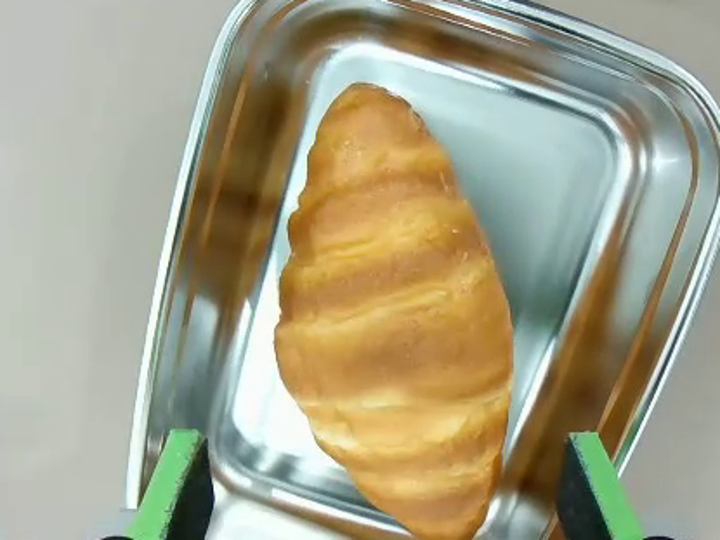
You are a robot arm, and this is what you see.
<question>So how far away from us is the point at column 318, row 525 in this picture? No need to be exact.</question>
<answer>22 centimeters</answer>
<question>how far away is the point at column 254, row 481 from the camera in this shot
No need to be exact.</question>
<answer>22 centimeters</answer>
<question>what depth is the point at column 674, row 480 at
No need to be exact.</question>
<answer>21 centimeters</answer>
